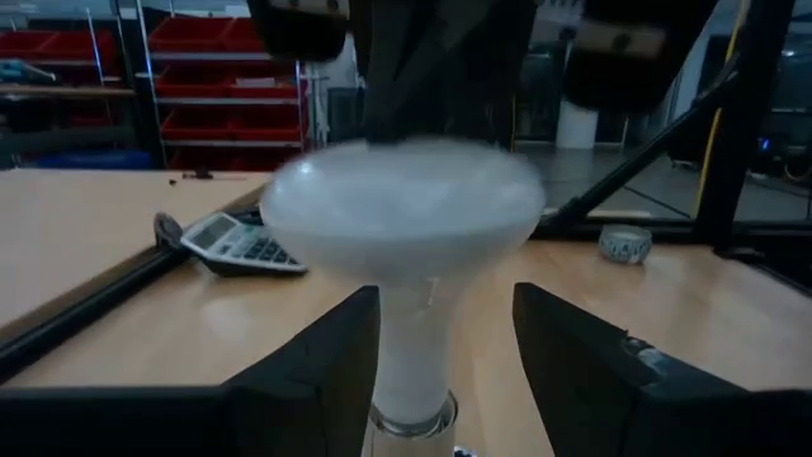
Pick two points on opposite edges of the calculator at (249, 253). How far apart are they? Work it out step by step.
Physical size ≈ 14.7 cm
Endpoints: (186, 231), (304, 272)
Size in pixels = √((304 − 186)² + (272 − 231)²) = 125 px
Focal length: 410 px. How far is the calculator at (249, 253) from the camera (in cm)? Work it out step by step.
Depth = focal length × physical size ÷ size in pixels = 410 × 14.7 ÷ 125 = 48.2 cm
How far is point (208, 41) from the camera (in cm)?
298.8
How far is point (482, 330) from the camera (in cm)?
37.2
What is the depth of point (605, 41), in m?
0.159
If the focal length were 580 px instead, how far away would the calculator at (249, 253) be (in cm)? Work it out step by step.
Depth = focal length × physical size ÷ size in pixels = 580 × 14.7 ÷ 125 = 68.2 cm
